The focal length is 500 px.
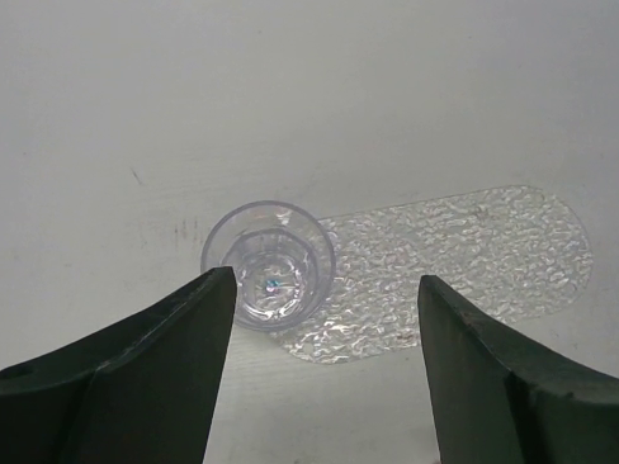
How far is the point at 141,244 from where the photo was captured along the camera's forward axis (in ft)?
1.337

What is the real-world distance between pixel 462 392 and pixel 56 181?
409 millimetres

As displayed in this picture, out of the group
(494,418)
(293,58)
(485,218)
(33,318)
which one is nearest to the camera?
(494,418)

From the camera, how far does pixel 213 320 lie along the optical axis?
0.131m

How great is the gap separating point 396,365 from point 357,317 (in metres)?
0.049

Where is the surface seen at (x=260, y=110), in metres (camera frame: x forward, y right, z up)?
(0.448, -0.043, 0.108)

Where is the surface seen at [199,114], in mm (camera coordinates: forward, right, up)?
(443, -96, 103)

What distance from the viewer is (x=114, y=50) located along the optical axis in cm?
45.6

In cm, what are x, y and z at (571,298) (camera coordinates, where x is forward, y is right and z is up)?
(41.4, 22.5, -5.7)

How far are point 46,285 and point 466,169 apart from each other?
361 millimetres

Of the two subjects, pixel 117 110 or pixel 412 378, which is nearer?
pixel 412 378

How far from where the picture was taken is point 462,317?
0.339 feet

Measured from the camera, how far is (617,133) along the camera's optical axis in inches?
18.28

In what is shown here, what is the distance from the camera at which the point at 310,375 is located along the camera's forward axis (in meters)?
0.386

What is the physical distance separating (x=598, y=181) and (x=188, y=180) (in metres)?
0.372

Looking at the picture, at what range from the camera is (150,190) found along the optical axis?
0.421m

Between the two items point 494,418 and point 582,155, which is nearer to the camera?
point 494,418

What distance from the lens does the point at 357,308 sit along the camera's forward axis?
402mm

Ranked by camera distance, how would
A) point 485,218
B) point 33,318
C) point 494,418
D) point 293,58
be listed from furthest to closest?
point 293,58
point 485,218
point 33,318
point 494,418

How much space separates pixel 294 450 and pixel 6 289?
0.250m

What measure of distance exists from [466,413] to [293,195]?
1.133ft

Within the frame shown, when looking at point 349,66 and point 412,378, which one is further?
point 349,66

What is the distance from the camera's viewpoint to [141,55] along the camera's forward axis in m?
0.456
